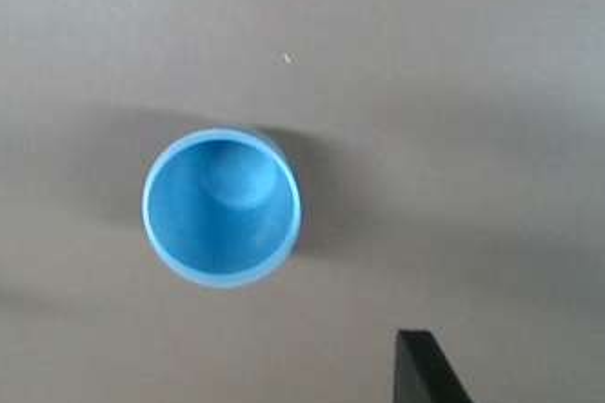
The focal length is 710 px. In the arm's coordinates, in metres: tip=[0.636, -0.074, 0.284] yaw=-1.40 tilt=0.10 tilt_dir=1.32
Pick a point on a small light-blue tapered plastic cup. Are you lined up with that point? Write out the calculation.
Small light-blue tapered plastic cup: at (220, 195)
Spot straight below the gripper: (260, 177)
Error right in the image ≈ -0.026 m
Error up in the image ≈ -0.012 m
Image right, in the arm's axes = (cos(yaw), sin(yaw)) = (cos(-1.40), sin(-1.40)) = (0.170, -0.985)
Image up, in the arm's axes = (-sin(yaw), cos(yaw)) = (0.985, 0.170)
Move = error right × image right + error up × image up = -0.026 × (0.170, -0.985) + (-0.012) × (0.985, 0.170) = (-0.016, 0.024) m
New position = tip + move = (0.636, -0.074) + (-0.016, 0.024) = (0.620, -0.050) m
Distance to move = √((-0.016)² + 0.024²) = 0.029 m
Lined up (within 0.02 m)? 0.029 ≥ 0.02, so no
